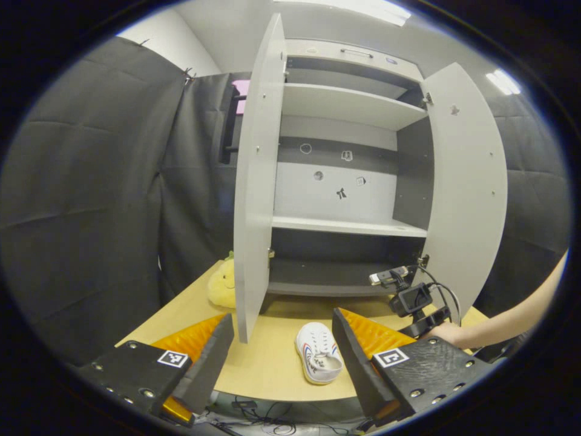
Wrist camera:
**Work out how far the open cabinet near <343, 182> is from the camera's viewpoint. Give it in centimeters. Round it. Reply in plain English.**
Relative to the camera, the open cabinet near <343, 182> sits at a depth of 74 cm.

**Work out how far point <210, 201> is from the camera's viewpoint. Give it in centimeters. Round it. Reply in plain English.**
Relative to the camera, point <210, 201> sits at a depth of 94 cm.

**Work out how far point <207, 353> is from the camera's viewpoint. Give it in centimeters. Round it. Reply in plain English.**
Relative to the camera, point <207, 353> sits at a depth of 8 cm.

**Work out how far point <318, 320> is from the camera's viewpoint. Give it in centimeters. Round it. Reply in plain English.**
Relative to the camera, point <318, 320> sits at a depth of 49 cm.

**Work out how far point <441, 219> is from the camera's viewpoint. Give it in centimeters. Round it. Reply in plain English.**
Relative to the camera, point <441, 219> sits at a depth of 43 cm.

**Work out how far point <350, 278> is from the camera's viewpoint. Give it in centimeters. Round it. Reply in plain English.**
Relative to the camera, point <350, 278> sits at a depth of 57 cm.

